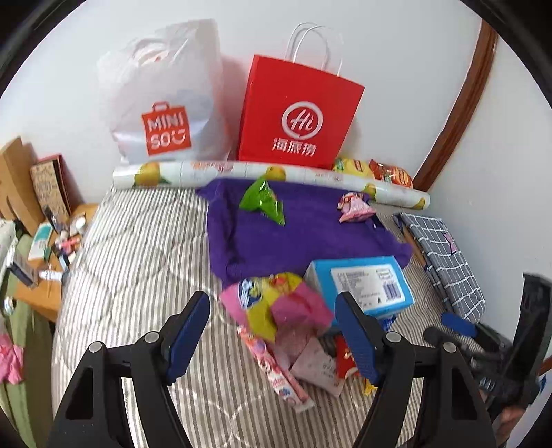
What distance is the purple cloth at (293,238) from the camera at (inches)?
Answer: About 14.2 in from the camera.
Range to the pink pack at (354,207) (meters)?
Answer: That's 0.391 m.
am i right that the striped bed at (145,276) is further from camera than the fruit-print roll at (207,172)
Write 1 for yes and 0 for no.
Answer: 0
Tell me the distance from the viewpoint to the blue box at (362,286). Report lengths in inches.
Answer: About 9.9 in from the camera.
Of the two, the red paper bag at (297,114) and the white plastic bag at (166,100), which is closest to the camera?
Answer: The white plastic bag, by the look of it.
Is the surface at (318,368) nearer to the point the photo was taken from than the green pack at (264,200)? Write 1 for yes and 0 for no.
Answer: 1
